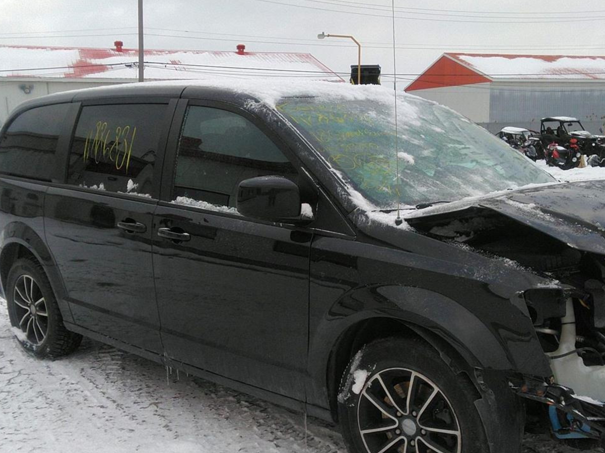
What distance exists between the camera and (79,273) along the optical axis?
4.28m

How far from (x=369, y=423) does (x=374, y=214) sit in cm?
93

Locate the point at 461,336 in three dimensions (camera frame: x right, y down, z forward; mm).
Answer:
(614, 421, 2510)

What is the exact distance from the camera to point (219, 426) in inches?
144

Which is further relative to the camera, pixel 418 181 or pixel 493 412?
pixel 418 181

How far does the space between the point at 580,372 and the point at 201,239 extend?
6.27 ft

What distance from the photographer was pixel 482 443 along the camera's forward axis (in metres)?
2.50

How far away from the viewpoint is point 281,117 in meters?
3.31

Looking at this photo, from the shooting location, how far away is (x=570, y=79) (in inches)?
1629

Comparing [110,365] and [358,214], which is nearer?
[358,214]

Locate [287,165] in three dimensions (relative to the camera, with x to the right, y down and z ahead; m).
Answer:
(-0.07, -0.29, 3.16)

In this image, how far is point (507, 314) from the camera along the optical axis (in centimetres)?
245

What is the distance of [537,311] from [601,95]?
146ft

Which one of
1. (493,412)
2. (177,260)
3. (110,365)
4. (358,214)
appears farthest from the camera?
(110,365)

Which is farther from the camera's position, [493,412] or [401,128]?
[401,128]

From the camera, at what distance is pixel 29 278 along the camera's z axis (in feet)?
16.0

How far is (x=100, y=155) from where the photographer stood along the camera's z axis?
13.7 feet

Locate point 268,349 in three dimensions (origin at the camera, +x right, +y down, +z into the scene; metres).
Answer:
(-0.16, 0.60, 3.21)

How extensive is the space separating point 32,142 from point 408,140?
9.12 feet

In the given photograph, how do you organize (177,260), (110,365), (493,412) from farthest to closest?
(110,365) → (177,260) → (493,412)

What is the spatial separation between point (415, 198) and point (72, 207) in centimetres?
230

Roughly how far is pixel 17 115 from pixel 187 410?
2.73m

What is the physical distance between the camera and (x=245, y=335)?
3.29m
